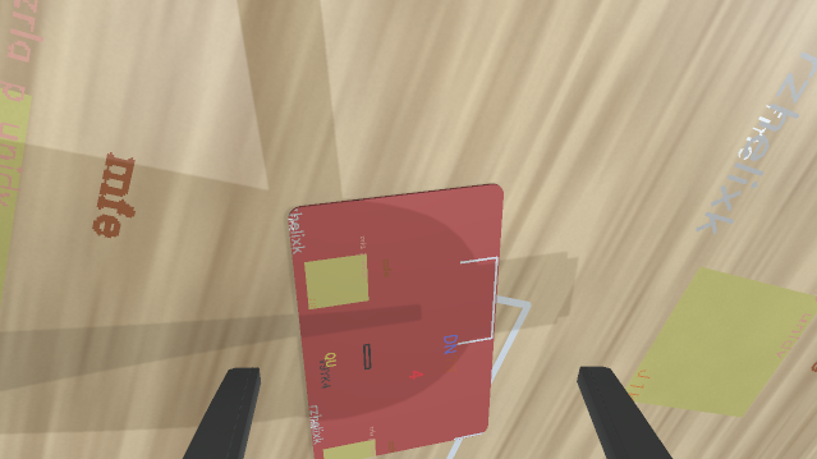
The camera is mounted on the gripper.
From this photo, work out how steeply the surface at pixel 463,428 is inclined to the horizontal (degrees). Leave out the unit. 0
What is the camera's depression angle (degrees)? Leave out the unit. 58
